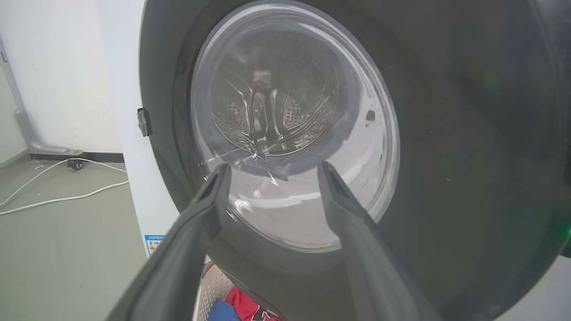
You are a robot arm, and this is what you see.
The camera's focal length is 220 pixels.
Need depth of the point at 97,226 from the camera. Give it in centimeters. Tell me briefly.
The z-distance from the camera to the point at 97,226 is 70.8 centimeters.
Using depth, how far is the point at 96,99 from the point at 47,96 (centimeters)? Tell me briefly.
The estimated distance from the point at 47,96 to the point at 96,99 is 19.4 centimeters.
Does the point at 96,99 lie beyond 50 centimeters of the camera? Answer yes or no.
yes
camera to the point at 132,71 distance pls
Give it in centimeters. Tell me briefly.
The camera is separated from the point at 132,71 by 35.2 centimeters.
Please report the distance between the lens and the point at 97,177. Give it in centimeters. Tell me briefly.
The z-distance from the camera to the point at 97,177 is 93.3 centimeters.
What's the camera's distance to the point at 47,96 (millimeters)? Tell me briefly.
The point at 47,96 lies at roughly 857 millimeters from the camera.
